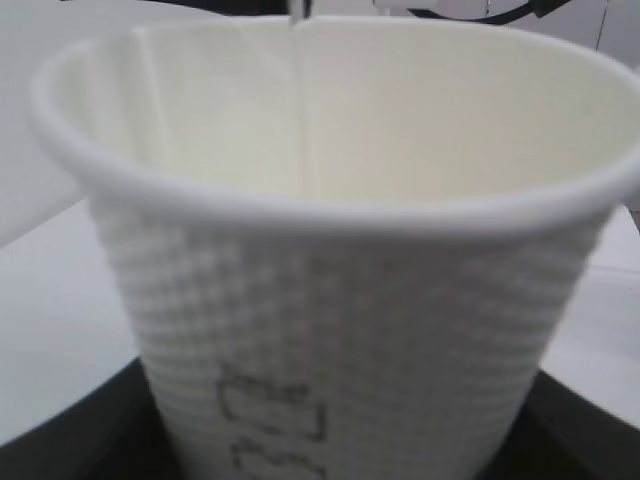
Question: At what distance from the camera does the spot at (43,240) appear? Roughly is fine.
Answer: 50 centimetres

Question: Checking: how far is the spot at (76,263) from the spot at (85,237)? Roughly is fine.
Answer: 5 centimetres

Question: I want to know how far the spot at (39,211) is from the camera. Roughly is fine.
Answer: 53 centimetres

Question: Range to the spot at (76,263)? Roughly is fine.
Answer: 46 centimetres

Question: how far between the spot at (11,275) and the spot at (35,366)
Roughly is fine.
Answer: 14 centimetres

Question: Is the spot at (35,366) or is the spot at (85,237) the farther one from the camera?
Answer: The spot at (85,237)

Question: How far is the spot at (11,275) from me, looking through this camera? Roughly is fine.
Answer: 44 centimetres

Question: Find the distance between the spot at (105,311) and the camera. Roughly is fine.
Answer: 40 centimetres

